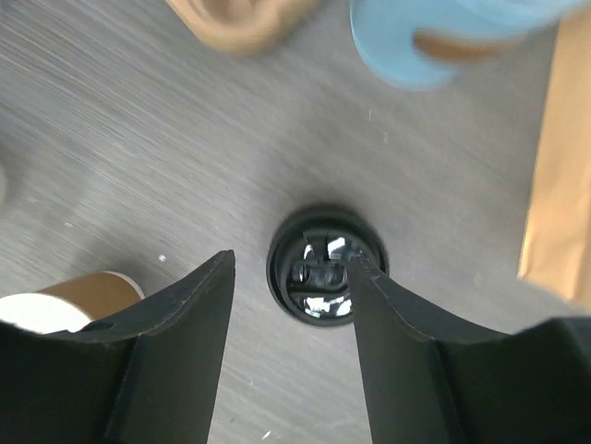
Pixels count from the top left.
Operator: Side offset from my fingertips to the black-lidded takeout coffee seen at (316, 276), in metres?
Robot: Roughly 0.015 m to the right for the black-lidded takeout coffee seen at (316, 276).
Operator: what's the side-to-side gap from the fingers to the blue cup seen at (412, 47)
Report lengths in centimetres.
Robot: 7.0 cm to the right to line up with the blue cup seen at (412, 47).
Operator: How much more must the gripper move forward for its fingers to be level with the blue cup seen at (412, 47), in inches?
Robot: The blue cup seen at (412, 47): 5.1 in.
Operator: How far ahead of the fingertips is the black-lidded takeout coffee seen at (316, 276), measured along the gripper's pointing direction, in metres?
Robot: That'd be 0.043 m.
